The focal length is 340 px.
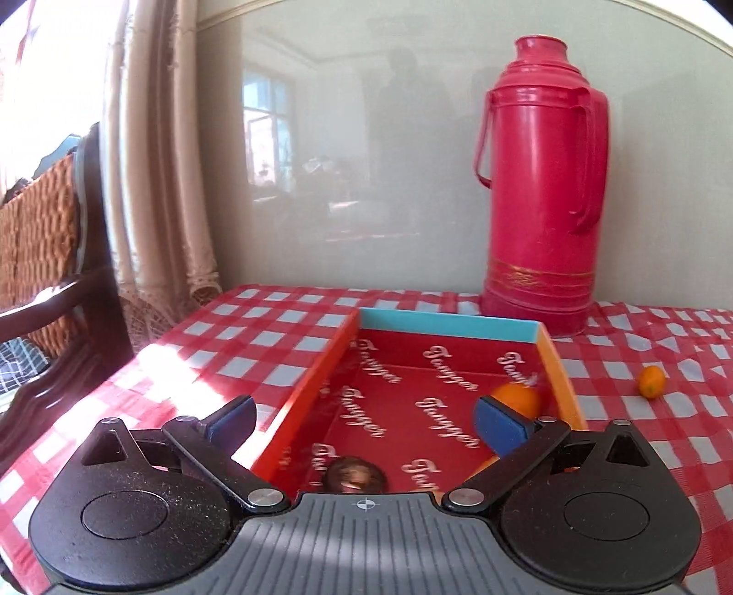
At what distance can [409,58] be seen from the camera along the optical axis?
1.336ft

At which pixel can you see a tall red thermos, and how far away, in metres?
(542, 182), 0.308 metres

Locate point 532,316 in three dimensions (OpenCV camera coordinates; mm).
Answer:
(192, 1, 364)

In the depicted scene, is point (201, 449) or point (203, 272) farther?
point (203, 272)

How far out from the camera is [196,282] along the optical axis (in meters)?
0.561

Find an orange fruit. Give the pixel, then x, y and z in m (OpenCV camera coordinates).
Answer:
(517, 397), at (0.109, 0.059, 0.226)

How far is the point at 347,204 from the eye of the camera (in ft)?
1.723

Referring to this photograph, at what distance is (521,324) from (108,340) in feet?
2.386

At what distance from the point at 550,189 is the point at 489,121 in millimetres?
120

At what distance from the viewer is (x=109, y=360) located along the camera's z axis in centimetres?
56.4

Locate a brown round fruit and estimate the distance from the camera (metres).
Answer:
(355,473), 0.178 metres

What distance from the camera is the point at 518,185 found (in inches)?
13.00

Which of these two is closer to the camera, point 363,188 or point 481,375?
point 481,375

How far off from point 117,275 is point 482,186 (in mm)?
628

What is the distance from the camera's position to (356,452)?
224mm

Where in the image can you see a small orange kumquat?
[651, 381]

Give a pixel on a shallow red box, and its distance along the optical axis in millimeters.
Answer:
(412, 398), 279 millimeters

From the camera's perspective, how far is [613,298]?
0.463 meters

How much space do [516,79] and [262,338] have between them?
417 mm

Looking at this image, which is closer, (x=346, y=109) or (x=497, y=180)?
(x=497, y=180)

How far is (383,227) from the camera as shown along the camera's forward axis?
525mm

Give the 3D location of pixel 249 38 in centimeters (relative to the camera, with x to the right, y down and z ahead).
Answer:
(-21.1, -50.1, 43.6)
